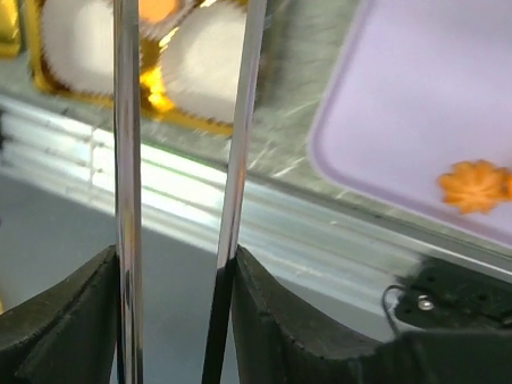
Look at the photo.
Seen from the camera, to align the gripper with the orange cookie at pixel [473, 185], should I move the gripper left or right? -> right
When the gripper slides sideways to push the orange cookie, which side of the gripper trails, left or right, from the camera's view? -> left
